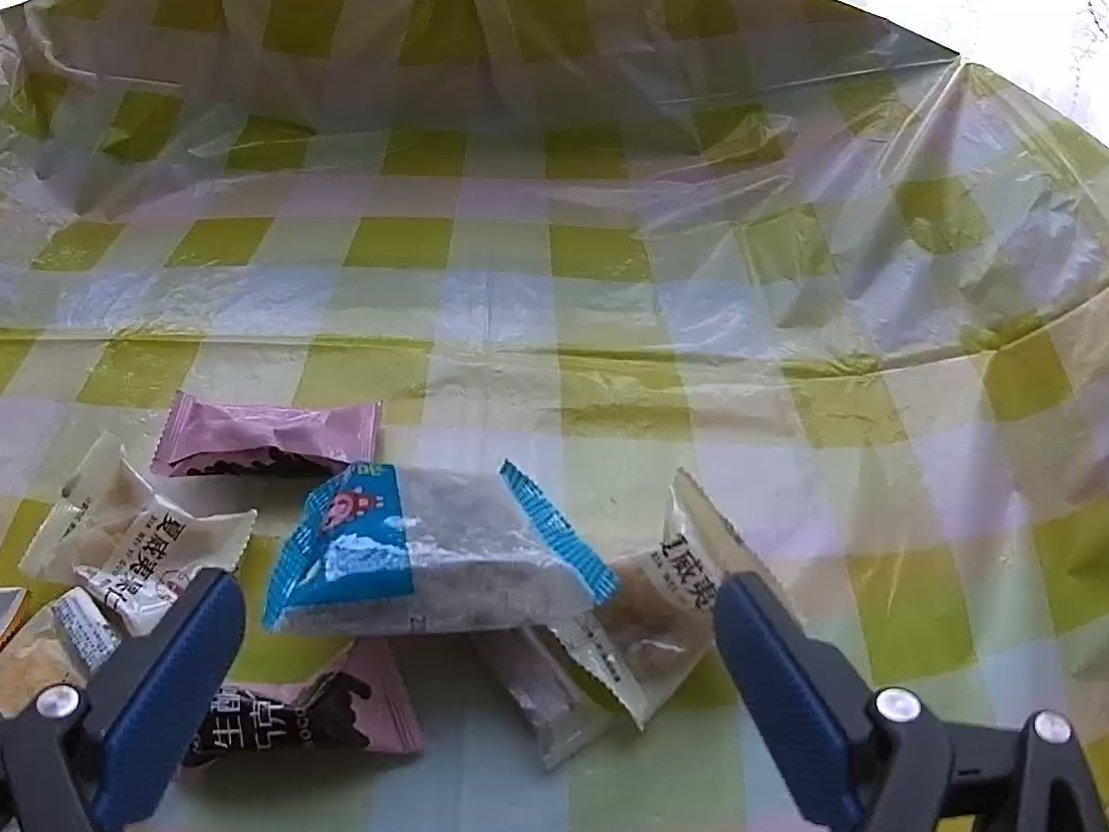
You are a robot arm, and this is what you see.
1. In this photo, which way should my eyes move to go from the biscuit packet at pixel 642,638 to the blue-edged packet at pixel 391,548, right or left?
left
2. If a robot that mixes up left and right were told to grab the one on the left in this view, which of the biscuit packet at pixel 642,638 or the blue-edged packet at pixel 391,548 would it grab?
the biscuit packet
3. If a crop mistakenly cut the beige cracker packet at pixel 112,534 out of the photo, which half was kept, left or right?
right
